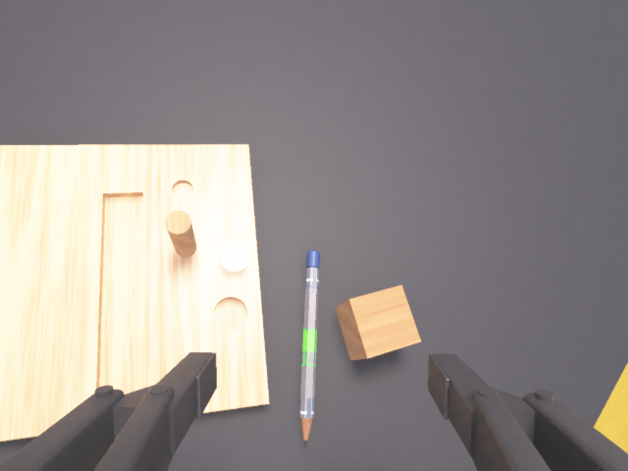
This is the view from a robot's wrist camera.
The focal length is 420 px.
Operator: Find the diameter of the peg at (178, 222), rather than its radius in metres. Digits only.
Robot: 0.014
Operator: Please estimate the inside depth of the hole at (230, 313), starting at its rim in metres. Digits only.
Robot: 0.007
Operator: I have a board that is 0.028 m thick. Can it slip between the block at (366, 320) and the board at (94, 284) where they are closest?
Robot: yes
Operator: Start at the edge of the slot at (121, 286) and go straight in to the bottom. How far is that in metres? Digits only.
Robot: 0.007
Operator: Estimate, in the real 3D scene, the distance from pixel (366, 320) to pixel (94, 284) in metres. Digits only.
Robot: 0.171
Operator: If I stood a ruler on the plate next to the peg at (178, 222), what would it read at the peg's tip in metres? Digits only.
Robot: 0.050
